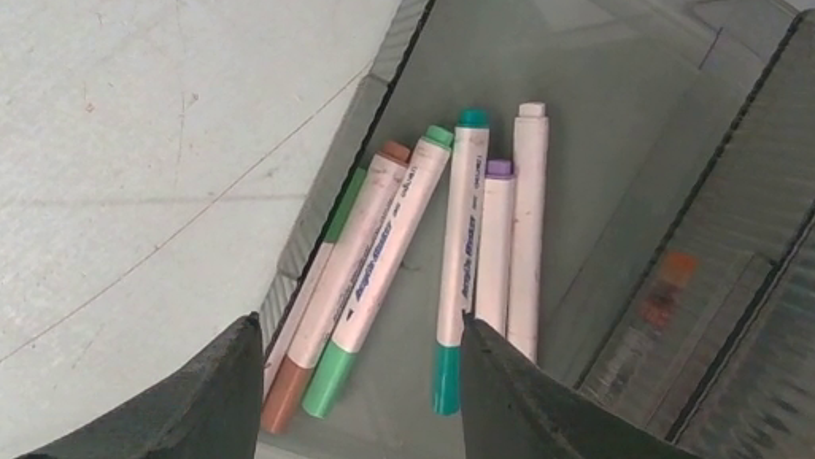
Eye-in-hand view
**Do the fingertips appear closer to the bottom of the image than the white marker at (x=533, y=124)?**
Yes.

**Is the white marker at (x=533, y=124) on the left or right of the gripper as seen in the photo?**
Right, no doubt.

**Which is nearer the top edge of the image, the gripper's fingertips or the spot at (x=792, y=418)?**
The gripper's fingertips are closer to the top edge than the spot at (x=792, y=418).

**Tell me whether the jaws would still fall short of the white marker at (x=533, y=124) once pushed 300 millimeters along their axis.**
No.

